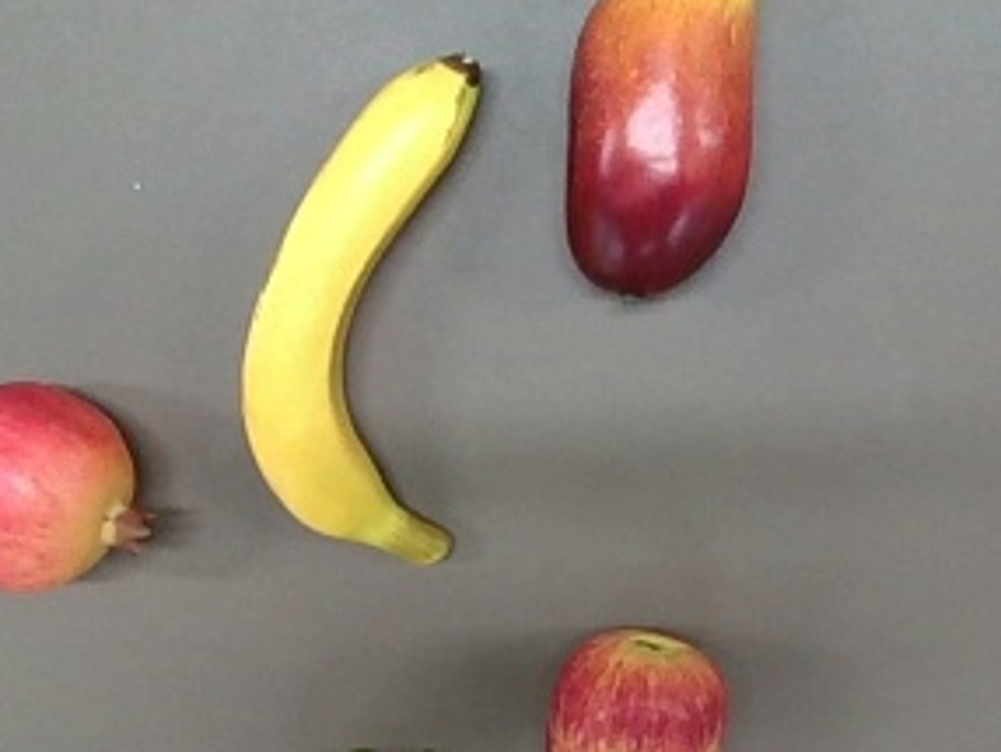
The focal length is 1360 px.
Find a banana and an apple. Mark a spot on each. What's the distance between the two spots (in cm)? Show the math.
Banana: pixel (397, 148), depth: about 47.4 cm
Apple: pixel (638, 715), depth: about 49.7 cm
Offset in the image plane: about 21.9 cm
Depth offset = 49.7 - 47.4 = 2.3 cm
Total distance = sqrt(offset in the image plane^2 + depth offset^2) = sqrt(21.9^2 + 2.3^2) = 22.0 cm
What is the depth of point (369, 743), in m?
0.57
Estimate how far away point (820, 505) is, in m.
0.54
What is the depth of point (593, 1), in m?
0.49
